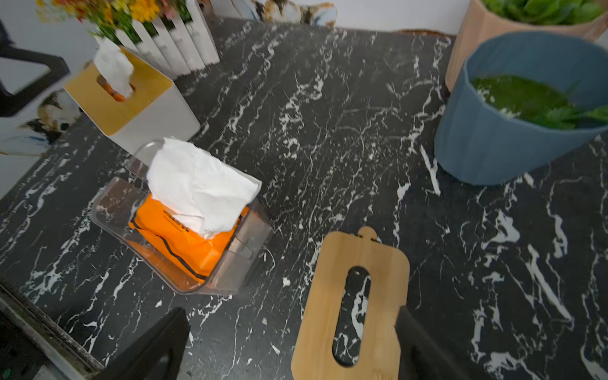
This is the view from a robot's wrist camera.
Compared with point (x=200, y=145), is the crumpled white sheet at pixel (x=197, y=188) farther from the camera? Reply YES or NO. NO
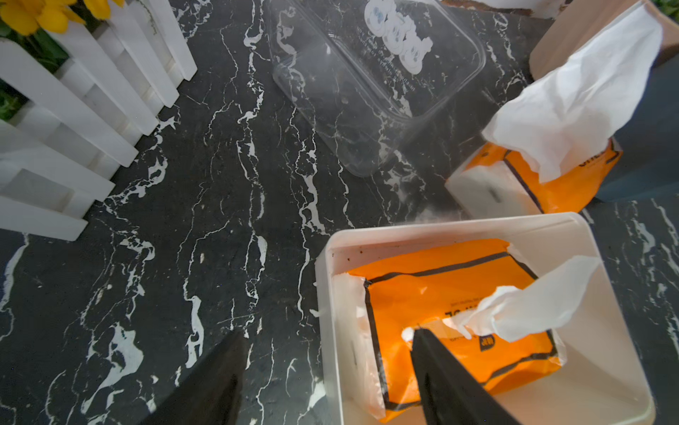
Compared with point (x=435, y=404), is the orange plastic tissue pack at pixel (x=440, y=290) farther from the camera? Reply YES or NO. YES
